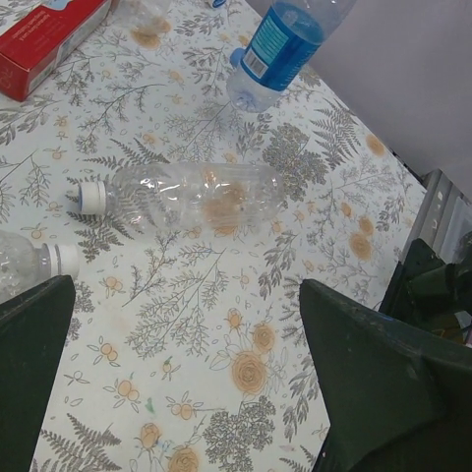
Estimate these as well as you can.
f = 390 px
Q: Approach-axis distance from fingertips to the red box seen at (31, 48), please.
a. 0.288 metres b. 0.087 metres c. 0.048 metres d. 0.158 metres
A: a
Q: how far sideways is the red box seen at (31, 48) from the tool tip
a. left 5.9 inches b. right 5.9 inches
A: a
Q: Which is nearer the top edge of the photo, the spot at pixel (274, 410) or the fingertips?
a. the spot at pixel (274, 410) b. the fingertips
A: b
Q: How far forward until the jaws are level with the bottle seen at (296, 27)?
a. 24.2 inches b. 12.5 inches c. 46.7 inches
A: b
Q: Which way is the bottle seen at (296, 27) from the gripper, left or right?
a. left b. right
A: b
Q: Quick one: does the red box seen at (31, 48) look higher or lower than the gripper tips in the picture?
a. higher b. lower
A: a
